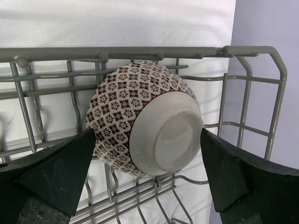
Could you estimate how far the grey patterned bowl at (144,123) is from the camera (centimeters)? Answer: 13.4
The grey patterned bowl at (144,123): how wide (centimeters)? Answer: 8.8
